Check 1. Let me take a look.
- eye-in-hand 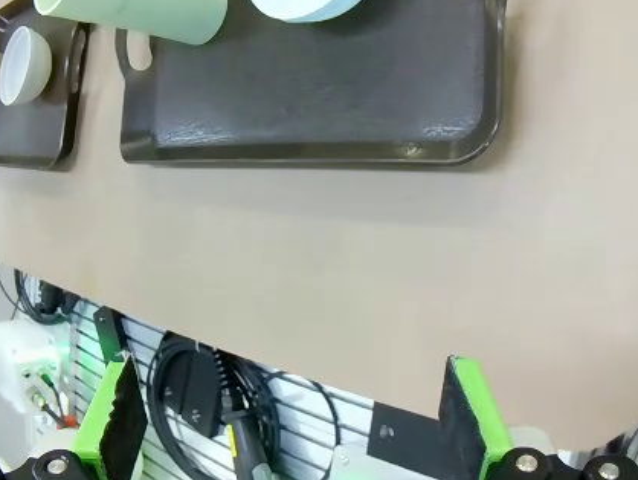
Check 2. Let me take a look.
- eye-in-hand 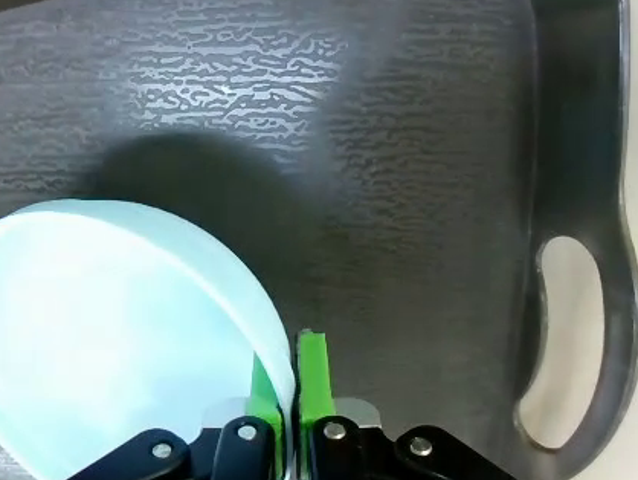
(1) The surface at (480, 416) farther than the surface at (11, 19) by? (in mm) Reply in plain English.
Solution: About 43 mm further away.
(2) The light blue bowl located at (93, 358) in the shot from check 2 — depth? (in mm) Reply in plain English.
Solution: 171 mm, roughly.
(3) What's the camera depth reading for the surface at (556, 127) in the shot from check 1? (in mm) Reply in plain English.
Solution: Approximately 320 mm.
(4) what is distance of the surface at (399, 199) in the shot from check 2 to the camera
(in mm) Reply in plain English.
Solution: It's roughly 166 mm from the lens.
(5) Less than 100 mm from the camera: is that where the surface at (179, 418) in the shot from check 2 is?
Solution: No.
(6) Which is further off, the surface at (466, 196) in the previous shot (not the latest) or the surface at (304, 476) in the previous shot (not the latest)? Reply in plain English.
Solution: Looks like the surface at (304, 476) in the previous shot (not the latest).
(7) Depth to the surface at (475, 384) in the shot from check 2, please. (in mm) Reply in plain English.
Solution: Around 191 mm.
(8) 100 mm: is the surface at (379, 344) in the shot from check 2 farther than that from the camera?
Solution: Yes.
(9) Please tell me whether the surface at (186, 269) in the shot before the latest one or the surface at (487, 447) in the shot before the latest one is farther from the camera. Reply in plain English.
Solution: It's the surface at (186, 269) in the shot before the latest one.
